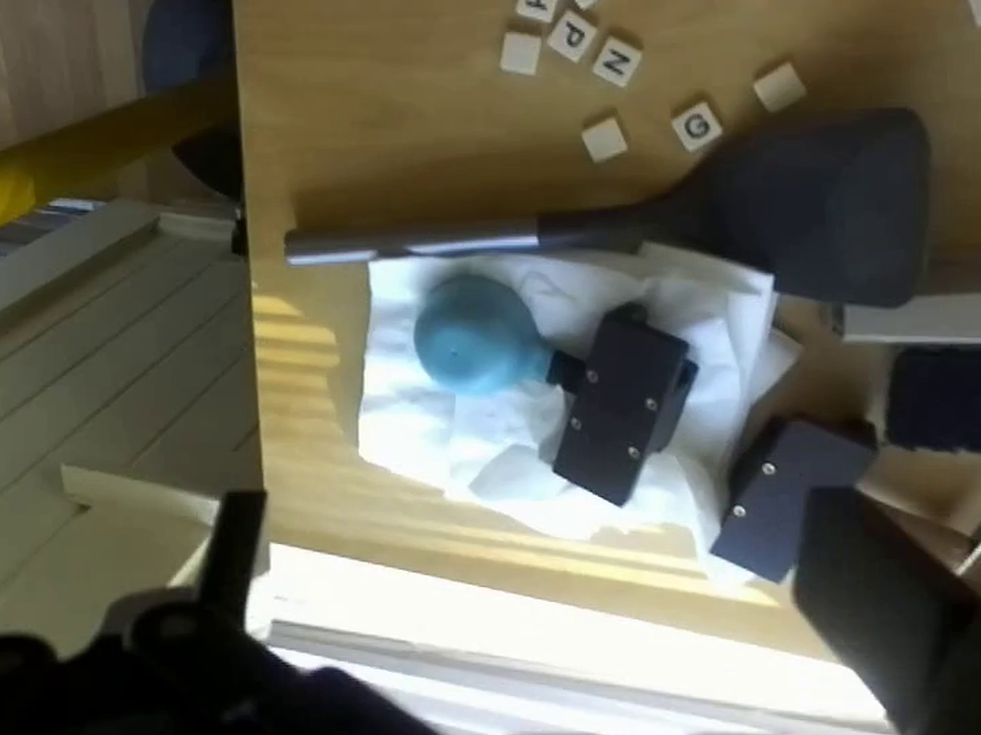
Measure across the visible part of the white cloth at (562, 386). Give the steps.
Actual span: about 22.0 cm
Edge pixels: (367, 345), (742, 424)
Span in the image = sqrt((742 - 367)^2 + (424 - 345)^2) = 383 px
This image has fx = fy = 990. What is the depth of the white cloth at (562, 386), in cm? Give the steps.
Distance from the camera = focal length * actual span / span in the image = 990 * 22.0 / 383 = 56.9 cm
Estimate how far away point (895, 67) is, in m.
0.463
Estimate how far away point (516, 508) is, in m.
0.603
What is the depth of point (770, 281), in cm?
49.3
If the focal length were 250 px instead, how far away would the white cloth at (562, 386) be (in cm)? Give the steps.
Distance from the camera = focal length * actual span / span in the image = 250 * 22.0 / 383 = 14.4 cm
